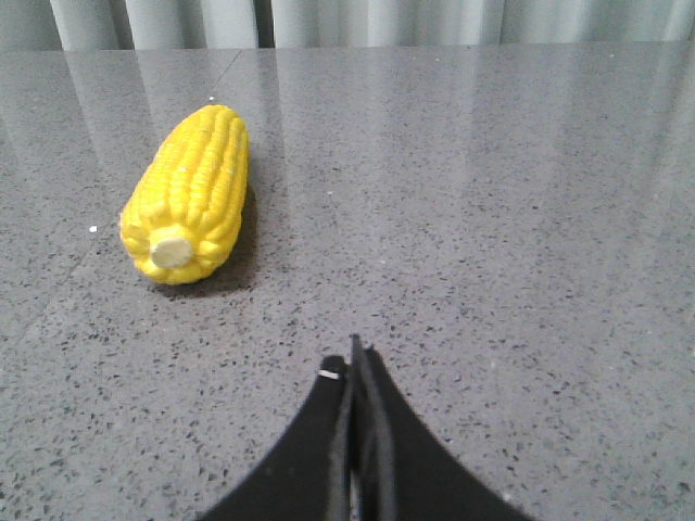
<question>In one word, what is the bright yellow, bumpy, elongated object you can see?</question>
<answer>Corn</answer>
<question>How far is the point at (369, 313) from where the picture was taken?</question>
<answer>It's roughly 9 in from the lens.</answer>
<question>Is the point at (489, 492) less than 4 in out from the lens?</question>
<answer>Yes</answer>
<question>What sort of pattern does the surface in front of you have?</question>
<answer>Fine grey speckles</answer>
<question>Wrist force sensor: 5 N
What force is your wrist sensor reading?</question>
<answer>My wrist force sensor is reading 5 N.</answer>
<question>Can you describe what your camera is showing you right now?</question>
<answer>I'm looking across a grey speckled surface with a yellow ear of corn lying on it, towards the left. The dark tips of my gripper are at the bottom of the view, and a pale tiled strip runs along the top edge.</answer>
